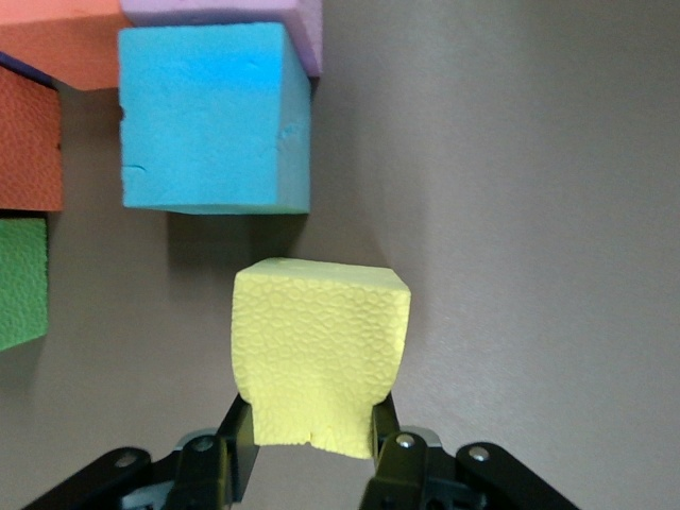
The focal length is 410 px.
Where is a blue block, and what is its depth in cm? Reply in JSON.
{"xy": [216, 98], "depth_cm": 13.9}
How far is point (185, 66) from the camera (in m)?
0.14
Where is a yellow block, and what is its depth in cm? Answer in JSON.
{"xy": [320, 326], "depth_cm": 13.3}
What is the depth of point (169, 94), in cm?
14.1
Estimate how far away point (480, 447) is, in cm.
10.8
